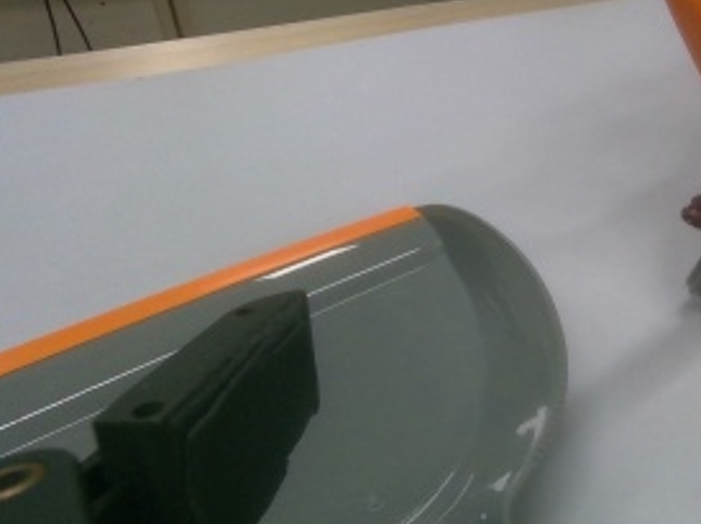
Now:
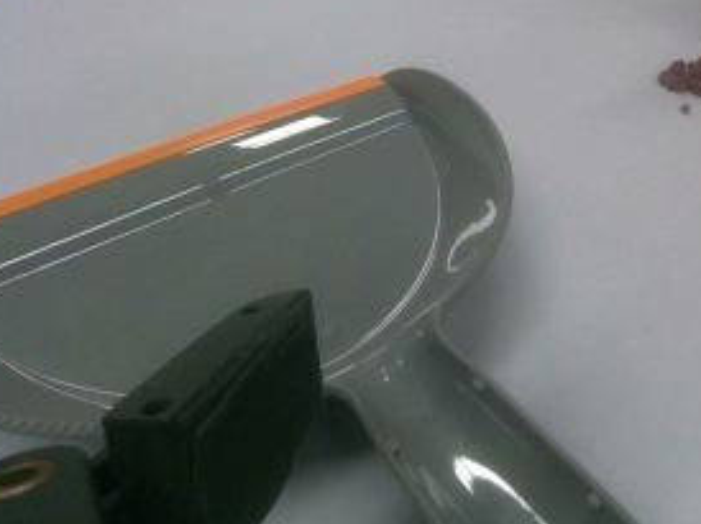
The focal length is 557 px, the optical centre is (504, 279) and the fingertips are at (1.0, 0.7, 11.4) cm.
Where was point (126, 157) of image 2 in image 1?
[152, 296]
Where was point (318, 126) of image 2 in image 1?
[351, 258]
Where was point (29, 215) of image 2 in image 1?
[45, 368]
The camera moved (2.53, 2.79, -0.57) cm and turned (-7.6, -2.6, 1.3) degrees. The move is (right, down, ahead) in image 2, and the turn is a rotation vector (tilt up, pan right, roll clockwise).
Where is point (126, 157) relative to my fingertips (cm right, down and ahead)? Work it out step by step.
Same point in image 1: (152, 296)
Lens distortion: small
Without the rotation = (152, 296) rotated by (7.6, 2.6, -1.3) degrees = (185, 230)
Disparity in y = 230 - 157 = 73 px
Pixels from centre = 230 - 279 = -49 px
Depth = (focal length · move down - pixels from centre · move ahead) / disparity = (557 · 2.79 - (-49) · (-0.57)) / 73 = (1554.03 - 27.93) / 73 = 1526.1 / 73 = 20.9 cm
Right of the camera ≈ -14.4 cm
Down from the camera ≈ -4.6 cm
From the fingertips = (right, down, depth) - fingertips = (-14.4, -4.6, 20.9) - (1.0, 0.7, 11.4) = (-15.4, -5.3, 9.5) cm
Between the fingers? no
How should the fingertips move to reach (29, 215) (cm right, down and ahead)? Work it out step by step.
Same point in image 1: (45, 368)
Lens distortion: small
Without the rotation = (45, 368) rotated by (7.6, 2.6, -1.3) degrees = (93, 301)
Disparity in y = 301 - 215 = 86 px
Pixels from centre = 301 - 279 = 22 px
Depth = (focal length · move down - pixels from centre · move ahead) / disparity = (557 · 2.79 - 22 · (-0.57)) / 86 = (1554.03 - (-12.54)) / 86 = 1566.57 / 86 = 18.2 cm
Right of the camera ≈ -15.7 cm
Down from the camera ≈ -2.1 cm
From the fingertips = (right, down, depth) - fingertips = (-15.7, -2.1, 18.2) - (1.0, 0.7, 11.4) = (-16.7, -2.8, 6.8) cm
Between the fingers? no
